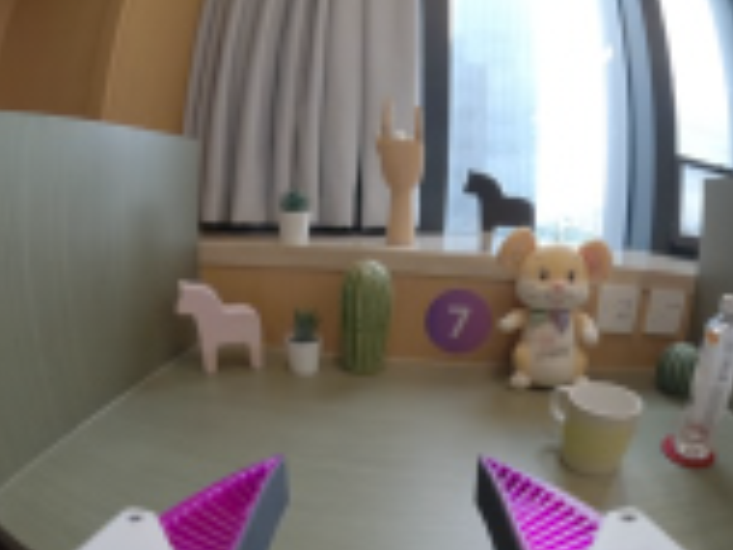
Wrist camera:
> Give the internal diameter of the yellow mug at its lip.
85 millimeters.
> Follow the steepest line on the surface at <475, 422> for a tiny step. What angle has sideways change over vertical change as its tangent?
90°.
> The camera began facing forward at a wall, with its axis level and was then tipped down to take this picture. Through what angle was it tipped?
10°.
